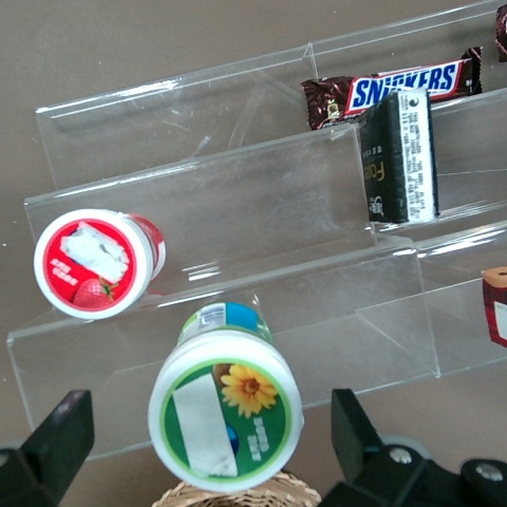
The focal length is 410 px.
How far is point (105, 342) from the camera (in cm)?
22.5
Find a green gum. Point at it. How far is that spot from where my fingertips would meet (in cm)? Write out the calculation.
Where the fingertips would meet: at (213, 394), depth ≈ 15.5 cm
Green gum: at (225, 409), depth ≈ 14.0 cm
Forward = object depth − fingertip depth = 14.0 − 15.5 = -1.5 cm
Right of the fingertips ≈ 0.5 cm
Down from the fingertips ≈ 0.0 cm
Distance = √(forward² + right² + down²) = √((-1.5)² + 0.5² + 0.0²) = 1.6 cm
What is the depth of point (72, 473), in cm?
12.2
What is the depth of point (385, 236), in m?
0.261
